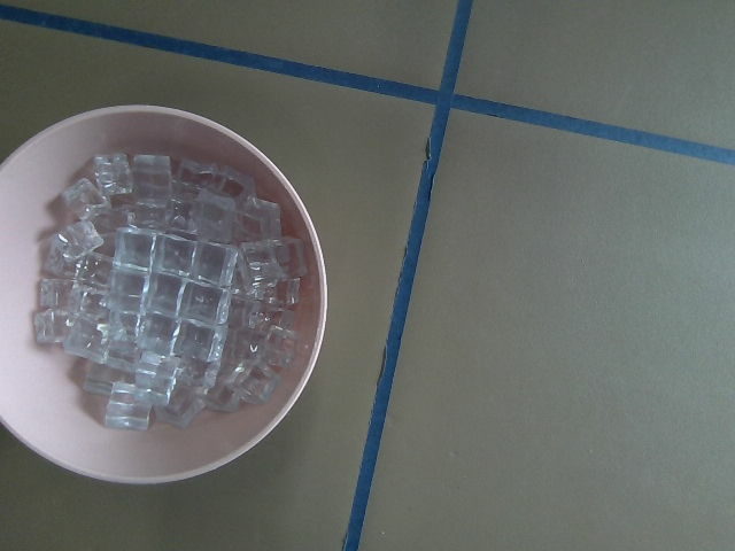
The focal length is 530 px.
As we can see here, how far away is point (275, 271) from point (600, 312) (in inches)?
8.93

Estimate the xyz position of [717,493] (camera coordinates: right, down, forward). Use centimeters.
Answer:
(24.7, 15.6, 37.4)

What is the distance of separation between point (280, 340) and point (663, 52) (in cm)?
32.8

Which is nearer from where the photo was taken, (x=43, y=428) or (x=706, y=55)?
(x=43, y=428)

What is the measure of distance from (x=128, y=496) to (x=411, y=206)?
0.290 metres

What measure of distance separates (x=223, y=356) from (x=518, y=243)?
0.698ft

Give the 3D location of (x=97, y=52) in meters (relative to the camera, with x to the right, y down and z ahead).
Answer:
(-0.193, -0.157, 0.375)

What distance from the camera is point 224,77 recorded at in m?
0.374

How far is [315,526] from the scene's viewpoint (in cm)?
37.8

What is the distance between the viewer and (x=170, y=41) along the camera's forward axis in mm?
374

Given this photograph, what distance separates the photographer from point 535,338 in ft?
1.227

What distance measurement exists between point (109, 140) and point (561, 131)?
0.958 ft

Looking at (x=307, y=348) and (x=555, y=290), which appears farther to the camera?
(x=555, y=290)

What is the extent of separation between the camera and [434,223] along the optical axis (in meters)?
0.373

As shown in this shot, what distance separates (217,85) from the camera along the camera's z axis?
1.227 feet

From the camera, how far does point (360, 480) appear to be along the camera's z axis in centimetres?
37.7

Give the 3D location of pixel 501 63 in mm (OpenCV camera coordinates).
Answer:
(92, -147, 371)

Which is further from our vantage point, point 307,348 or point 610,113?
point 610,113

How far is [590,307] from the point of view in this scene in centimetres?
37.3

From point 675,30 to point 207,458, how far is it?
416 mm

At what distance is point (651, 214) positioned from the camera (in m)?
0.371
